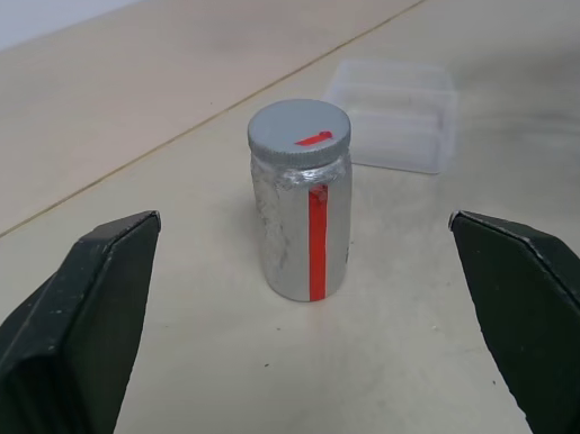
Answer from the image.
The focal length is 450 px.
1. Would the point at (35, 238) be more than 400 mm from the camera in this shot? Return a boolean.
False
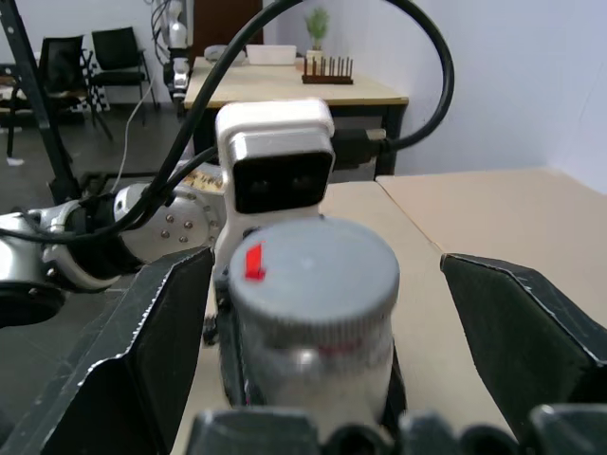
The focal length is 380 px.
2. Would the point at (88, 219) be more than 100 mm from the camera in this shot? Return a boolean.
True
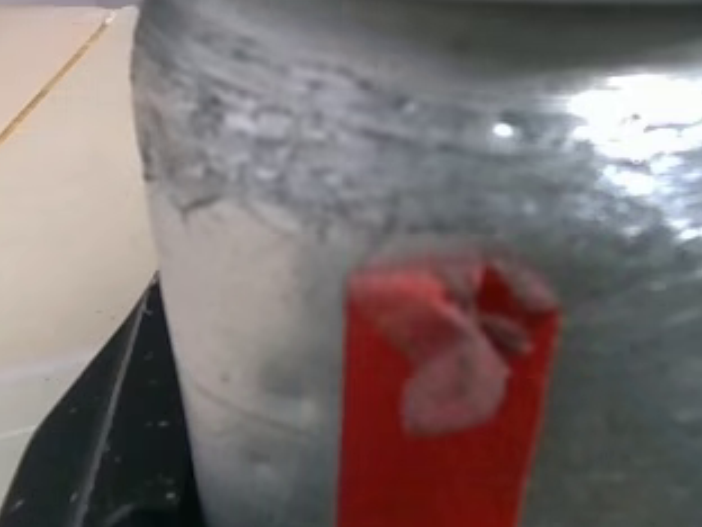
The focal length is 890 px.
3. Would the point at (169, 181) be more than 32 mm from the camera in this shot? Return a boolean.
True
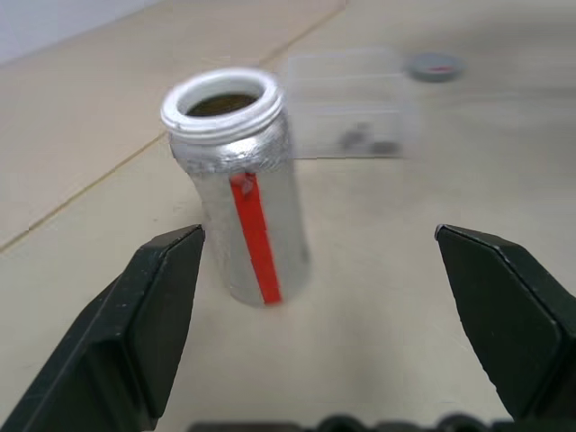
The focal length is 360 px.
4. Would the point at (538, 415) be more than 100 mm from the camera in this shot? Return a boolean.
False
